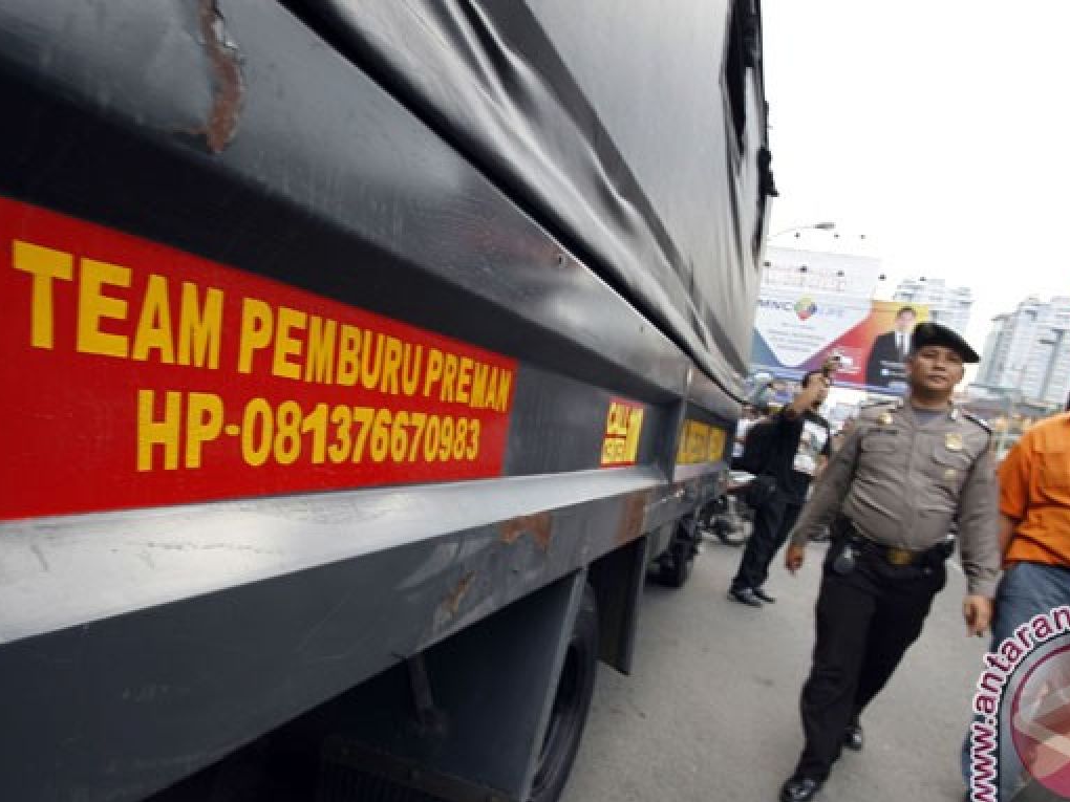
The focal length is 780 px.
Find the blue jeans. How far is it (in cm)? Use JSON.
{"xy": [1017, 612], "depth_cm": 287.2}
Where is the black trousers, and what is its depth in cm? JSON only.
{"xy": [857, 648], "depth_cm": 288.7}
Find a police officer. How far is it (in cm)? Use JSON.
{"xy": [891, 546], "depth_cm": 284.4}
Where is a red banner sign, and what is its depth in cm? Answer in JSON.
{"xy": [196, 377], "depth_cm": 110.4}
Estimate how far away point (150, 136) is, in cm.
97.3
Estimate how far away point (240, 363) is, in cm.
114.4
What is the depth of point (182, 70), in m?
0.972
